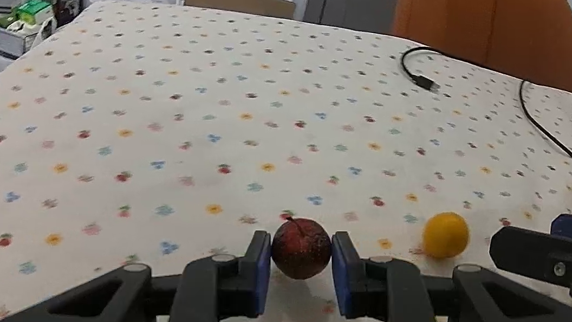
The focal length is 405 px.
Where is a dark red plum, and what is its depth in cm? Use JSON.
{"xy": [302, 248], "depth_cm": 14.2}
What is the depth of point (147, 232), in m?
0.17
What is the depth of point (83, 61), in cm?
28.1
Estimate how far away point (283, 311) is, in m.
0.16
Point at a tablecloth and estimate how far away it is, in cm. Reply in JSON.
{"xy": [144, 120], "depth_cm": 24.0}
